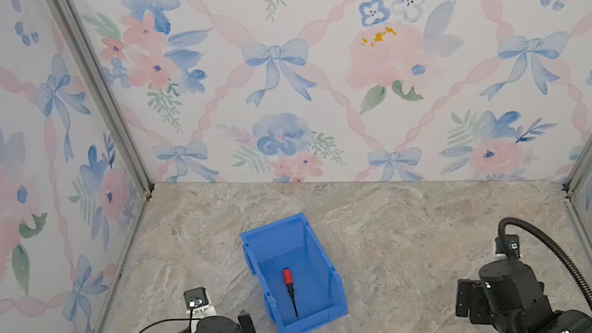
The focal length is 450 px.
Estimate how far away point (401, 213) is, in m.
1.168
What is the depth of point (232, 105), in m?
1.069
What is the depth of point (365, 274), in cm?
104.9
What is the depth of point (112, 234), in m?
1.103
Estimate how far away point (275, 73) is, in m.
1.005
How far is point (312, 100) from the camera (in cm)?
106.5
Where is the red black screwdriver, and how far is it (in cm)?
(288, 277), 102.3 cm
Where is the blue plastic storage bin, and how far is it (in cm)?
(291, 242), 105.1 cm
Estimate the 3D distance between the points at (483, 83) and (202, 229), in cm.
76.3
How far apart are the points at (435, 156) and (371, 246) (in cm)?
30.8
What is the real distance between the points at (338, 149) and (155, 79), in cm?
46.7
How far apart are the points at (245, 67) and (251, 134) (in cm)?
18.0
